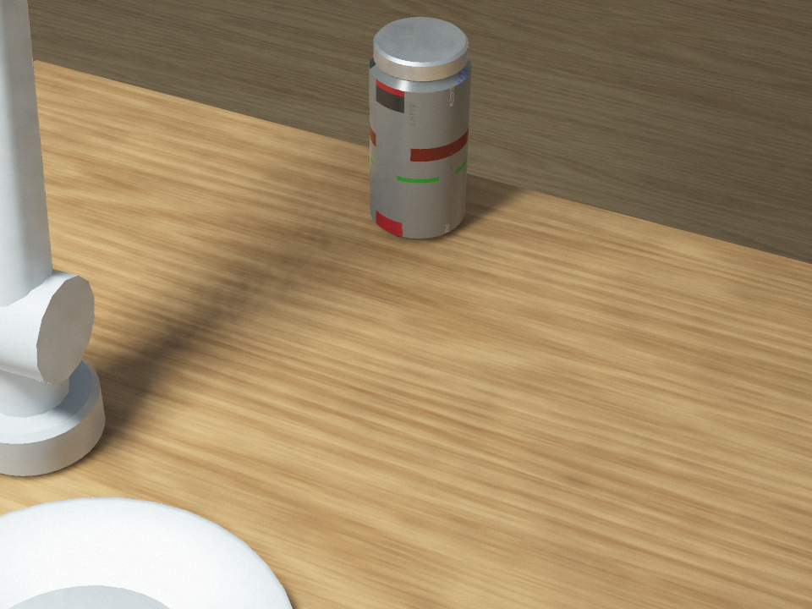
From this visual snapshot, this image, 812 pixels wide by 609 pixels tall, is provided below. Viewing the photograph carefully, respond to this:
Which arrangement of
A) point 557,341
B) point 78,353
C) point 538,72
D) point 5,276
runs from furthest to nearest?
point 538,72 → point 557,341 → point 78,353 → point 5,276

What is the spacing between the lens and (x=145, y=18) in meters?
2.667

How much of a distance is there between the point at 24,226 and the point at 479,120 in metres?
1.667

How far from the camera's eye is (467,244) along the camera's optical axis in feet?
3.518

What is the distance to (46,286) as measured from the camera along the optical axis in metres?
0.837

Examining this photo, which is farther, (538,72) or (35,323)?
(538,72)

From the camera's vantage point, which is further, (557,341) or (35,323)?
(557,341)

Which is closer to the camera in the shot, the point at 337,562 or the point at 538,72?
the point at 337,562

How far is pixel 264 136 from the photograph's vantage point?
1175mm

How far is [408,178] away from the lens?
1035 millimetres

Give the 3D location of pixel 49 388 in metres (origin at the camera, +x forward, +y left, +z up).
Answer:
(0.880, 0.208, -0.049)

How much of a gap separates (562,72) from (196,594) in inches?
72.80

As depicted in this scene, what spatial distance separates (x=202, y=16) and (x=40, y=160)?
192.4 centimetres

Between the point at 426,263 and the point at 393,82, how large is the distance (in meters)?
0.135

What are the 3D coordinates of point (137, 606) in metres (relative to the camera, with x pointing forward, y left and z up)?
(0.817, 0.146, -0.164)

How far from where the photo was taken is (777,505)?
0.884m

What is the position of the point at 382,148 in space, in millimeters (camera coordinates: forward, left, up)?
(1031, 16, 107)

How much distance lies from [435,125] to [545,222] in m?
0.132

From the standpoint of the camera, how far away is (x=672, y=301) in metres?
1.027

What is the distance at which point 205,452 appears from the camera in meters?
0.912

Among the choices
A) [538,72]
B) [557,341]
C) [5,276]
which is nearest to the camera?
[5,276]

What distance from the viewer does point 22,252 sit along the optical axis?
818 millimetres

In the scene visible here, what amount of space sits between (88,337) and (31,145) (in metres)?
0.138
